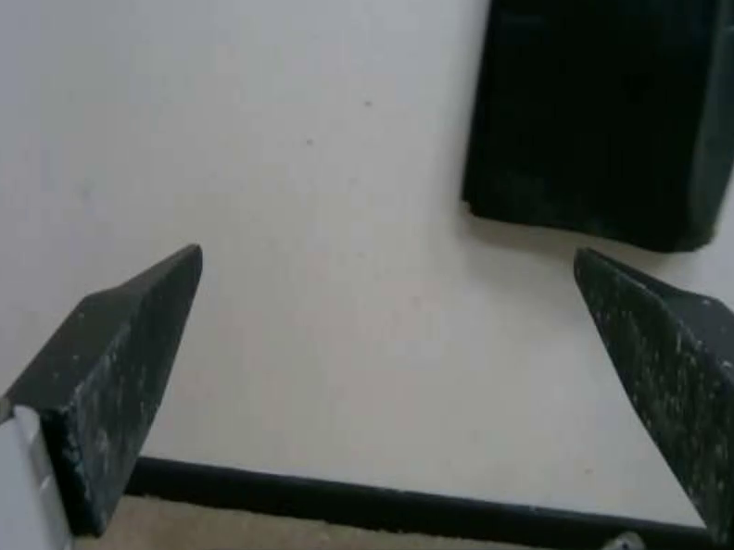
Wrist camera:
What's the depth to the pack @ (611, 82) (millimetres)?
438 millimetres.
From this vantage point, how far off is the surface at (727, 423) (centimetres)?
7.8 centimetres.
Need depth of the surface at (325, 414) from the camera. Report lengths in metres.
0.619 metres.
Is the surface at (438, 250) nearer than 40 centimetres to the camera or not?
No.
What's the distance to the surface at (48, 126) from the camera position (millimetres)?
479 millimetres.
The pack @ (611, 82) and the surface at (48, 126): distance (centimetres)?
58.9 centimetres.
